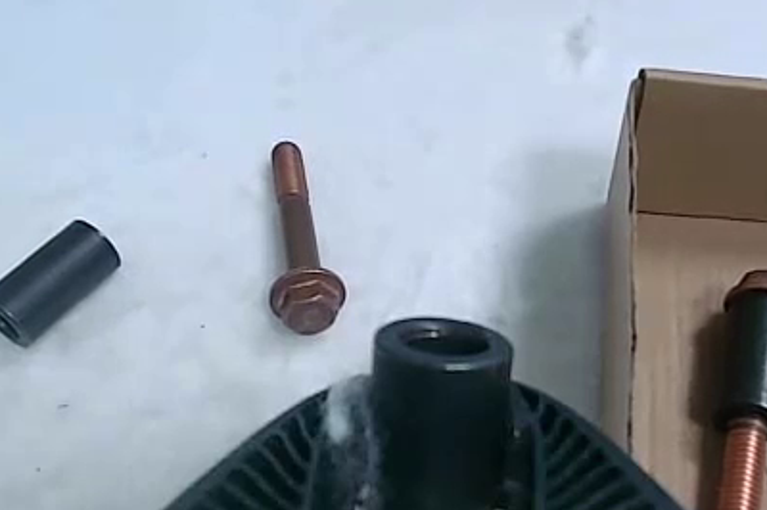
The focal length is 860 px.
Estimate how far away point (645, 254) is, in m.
0.256
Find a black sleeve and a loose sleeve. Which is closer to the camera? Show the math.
Black sleeve: pixel (428, 468), depth ≈ 11.9 cm
Loose sleeve: pixel (48, 282), depth ≈ 23.5 cm
Compare the depths: 11.9 < 23.5
Closer: black sleeve
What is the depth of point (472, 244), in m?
0.270
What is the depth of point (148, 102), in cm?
31.3
